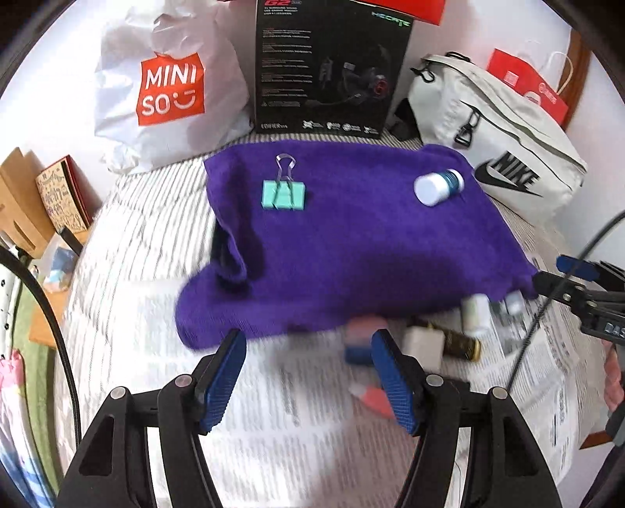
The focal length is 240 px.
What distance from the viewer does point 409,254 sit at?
0.22 meters

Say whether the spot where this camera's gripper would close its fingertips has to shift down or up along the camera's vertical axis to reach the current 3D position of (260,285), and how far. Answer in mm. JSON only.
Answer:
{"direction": "up", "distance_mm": 23}

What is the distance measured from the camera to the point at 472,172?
27.1cm

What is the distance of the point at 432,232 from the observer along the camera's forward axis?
24.3 cm

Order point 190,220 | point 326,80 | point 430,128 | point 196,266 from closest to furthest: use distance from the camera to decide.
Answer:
point 196,266 < point 190,220 < point 326,80 < point 430,128

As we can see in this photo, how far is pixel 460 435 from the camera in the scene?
13.5cm

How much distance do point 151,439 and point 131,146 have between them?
1.096 feet

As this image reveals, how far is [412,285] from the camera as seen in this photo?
0.673 feet

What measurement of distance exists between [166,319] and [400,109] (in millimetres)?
507

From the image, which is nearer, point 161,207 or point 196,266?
point 196,266

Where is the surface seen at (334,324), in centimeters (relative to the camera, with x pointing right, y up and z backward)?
(1.8, -3.7, -16.7)

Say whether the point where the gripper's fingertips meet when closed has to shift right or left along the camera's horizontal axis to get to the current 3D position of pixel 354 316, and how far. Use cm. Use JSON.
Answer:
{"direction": "right", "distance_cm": 3.2}

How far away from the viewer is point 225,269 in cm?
16.8

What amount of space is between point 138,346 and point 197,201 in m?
0.17

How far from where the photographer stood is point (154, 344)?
159 millimetres

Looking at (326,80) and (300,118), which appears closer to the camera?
(326,80)

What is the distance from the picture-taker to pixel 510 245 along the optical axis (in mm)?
215

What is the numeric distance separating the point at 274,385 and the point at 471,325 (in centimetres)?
17.2

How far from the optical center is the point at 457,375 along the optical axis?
0.17m

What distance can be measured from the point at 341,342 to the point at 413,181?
23.7cm

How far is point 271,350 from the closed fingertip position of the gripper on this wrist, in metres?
0.06

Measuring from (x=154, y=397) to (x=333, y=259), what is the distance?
175mm

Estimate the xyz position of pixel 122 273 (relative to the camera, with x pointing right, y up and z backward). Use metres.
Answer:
(-0.190, -0.002, -0.190)

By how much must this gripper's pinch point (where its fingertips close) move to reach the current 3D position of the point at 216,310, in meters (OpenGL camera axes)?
(-0.059, 0.009, -0.015)

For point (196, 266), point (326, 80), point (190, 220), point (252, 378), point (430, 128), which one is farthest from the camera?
point (430, 128)

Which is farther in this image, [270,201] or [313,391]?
[270,201]

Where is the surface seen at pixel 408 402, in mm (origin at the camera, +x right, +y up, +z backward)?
(33, -43, -66)
